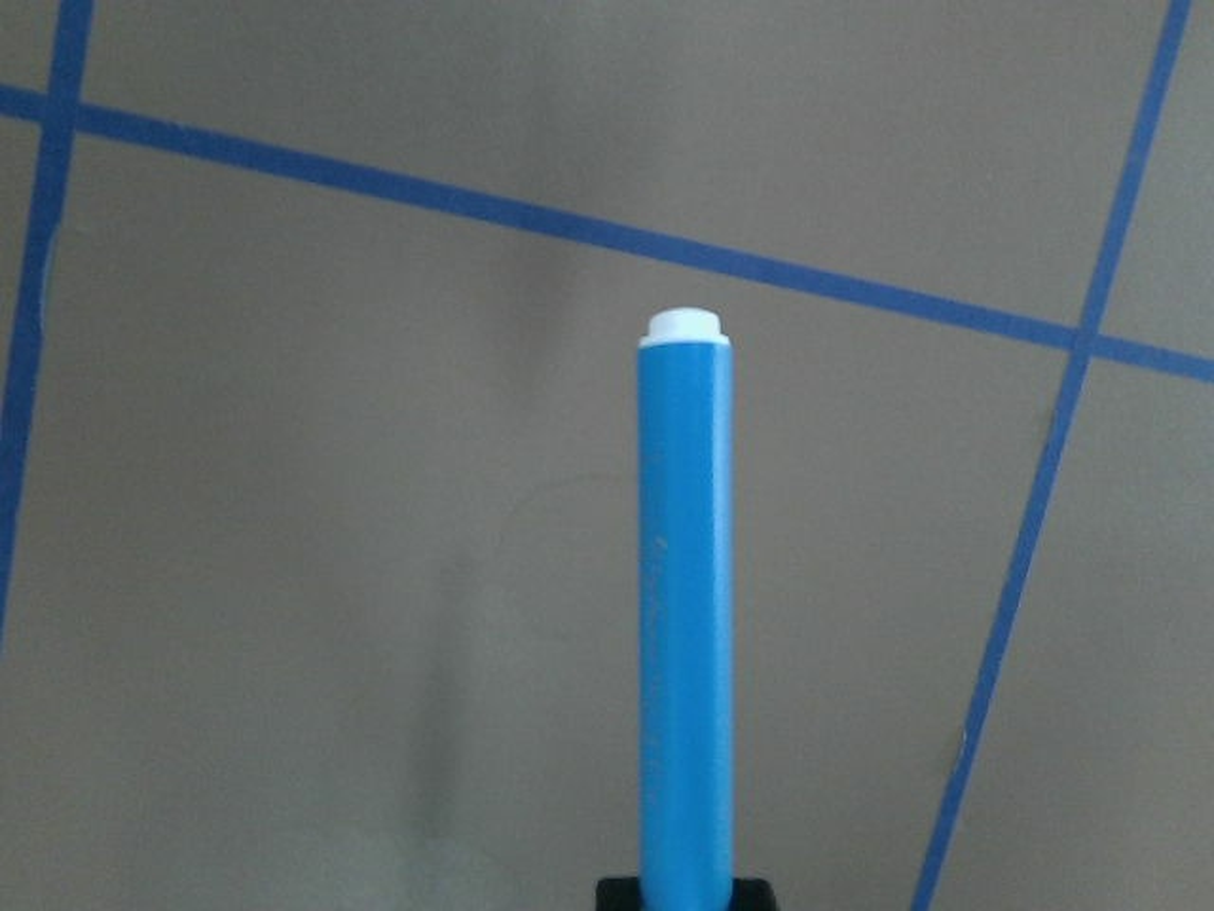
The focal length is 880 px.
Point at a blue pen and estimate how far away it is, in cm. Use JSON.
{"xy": [685, 361], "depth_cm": 13.5}
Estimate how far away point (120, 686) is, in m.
0.34
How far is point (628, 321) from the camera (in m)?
0.34
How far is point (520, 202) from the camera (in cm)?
32.6
